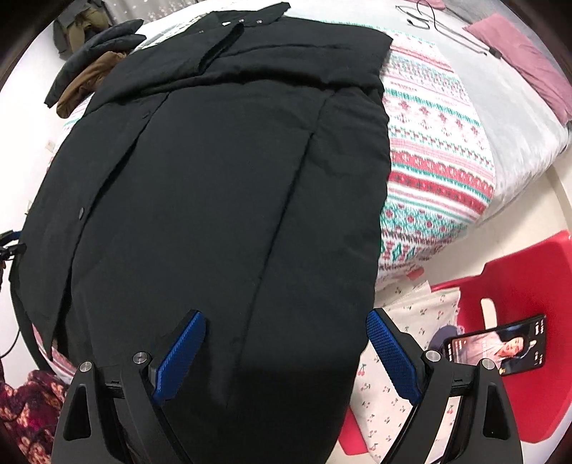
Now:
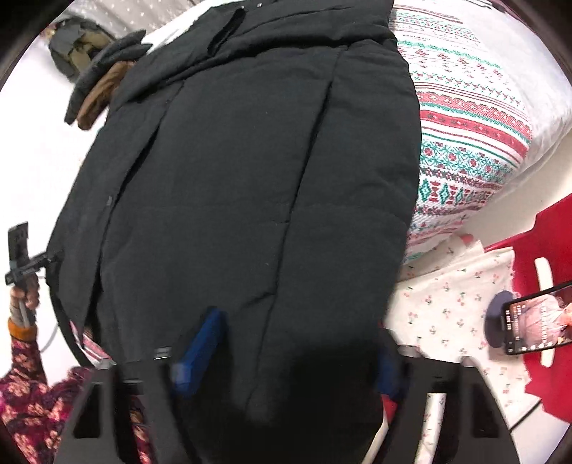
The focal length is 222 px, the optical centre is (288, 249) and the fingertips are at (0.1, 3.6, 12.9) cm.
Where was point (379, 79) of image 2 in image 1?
[358, 137]
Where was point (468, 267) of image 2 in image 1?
[414, 305]
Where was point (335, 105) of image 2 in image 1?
[313, 163]
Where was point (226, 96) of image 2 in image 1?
[210, 125]
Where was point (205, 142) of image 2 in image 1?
[184, 175]
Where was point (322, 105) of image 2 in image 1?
[301, 161]
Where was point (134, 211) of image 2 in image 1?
[107, 231]
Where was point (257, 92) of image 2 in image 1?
[241, 130]
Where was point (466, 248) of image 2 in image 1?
[413, 288]
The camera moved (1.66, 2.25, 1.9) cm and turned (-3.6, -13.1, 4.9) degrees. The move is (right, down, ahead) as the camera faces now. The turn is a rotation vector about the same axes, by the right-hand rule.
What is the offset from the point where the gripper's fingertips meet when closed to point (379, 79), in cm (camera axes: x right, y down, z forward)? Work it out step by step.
Same point in image 1: (358, 137)
Lens distortion: too large to triangulate
Estimated depth ≈ 13.5 cm
Right of the camera ≈ 7.8 cm
Down from the camera ≈ -14.6 cm
Offset = (right, down, depth) - fingertips = (7.8, -14.6, 13.5) - (0.1, 3.6, 12.9) = (7.7, -18.2, 0.6) cm
Between the fingers? no
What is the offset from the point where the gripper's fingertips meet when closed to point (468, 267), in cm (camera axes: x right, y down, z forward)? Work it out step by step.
Same point in image 1: (414, 305)
Lens distortion: too large to triangulate
Estimated depth ≈ 19.7 cm
Right of the camera ≈ 21.4 cm
Down from the camera ≈ 2.1 cm
Offset = (right, down, depth) - fingertips = (21.4, 2.1, 19.7) - (0.1, 3.6, 12.9) = (21.3, -1.5, 6.8) cm
Between the fingers? no
